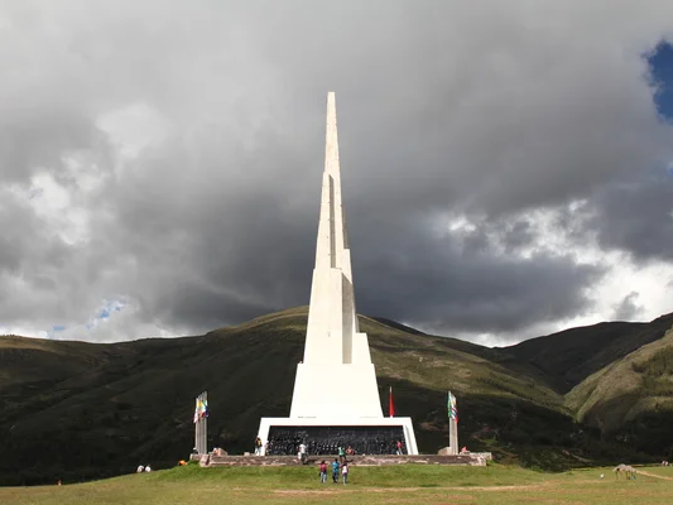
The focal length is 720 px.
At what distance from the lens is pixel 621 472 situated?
41.2 metres

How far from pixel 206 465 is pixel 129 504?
441 inches

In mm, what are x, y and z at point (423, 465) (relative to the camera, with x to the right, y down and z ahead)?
(4033, 9858, 33369)

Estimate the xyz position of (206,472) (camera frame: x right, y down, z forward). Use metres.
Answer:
(-5.97, 10.10, 32.89)

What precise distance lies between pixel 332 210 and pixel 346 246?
8.20 ft

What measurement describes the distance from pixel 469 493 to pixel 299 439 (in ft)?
45.7

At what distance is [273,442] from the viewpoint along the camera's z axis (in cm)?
3830

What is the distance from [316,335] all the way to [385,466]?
1112 cm

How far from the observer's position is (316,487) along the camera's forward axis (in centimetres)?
2877

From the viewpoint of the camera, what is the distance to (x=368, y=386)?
41.0 metres

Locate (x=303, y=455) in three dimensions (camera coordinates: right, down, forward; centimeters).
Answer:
(-157, 965, 3423)

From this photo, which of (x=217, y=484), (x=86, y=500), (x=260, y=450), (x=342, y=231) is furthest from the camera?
(x=342, y=231)

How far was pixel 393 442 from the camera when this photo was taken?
38.3 metres

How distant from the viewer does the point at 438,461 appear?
34349 millimetres

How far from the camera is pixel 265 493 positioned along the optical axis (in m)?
27.0

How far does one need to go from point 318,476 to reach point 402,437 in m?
7.83

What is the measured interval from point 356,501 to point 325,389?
59.2ft

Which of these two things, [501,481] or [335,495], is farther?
[501,481]

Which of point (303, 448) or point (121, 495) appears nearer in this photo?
point (121, 495)

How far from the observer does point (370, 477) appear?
31.5 m

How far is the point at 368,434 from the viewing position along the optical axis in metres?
38.7

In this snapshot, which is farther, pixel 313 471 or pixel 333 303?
pixel 333 303

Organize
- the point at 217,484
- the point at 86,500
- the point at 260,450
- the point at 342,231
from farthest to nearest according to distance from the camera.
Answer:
the point at 342,231 → the point at 260,450 → the point at 217,484 → the point at 86,500
